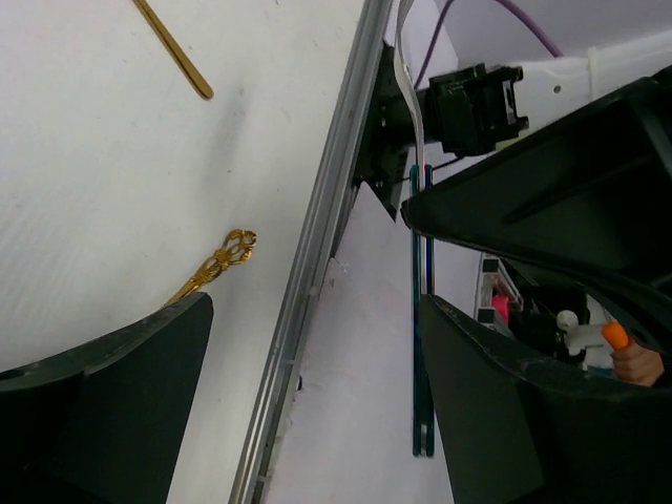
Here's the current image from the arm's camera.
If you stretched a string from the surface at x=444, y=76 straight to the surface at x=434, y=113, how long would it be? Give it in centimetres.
3.7 centimetres

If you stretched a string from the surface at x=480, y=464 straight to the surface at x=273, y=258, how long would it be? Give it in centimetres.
26.8 centimetres

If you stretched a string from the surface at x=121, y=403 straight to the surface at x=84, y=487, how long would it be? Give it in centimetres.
1.6 centimetres

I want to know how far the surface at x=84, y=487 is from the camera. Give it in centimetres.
7.8 centimetres

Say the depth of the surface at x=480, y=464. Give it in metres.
0.088 metres

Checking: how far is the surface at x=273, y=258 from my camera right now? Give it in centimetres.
34.1 centimetres

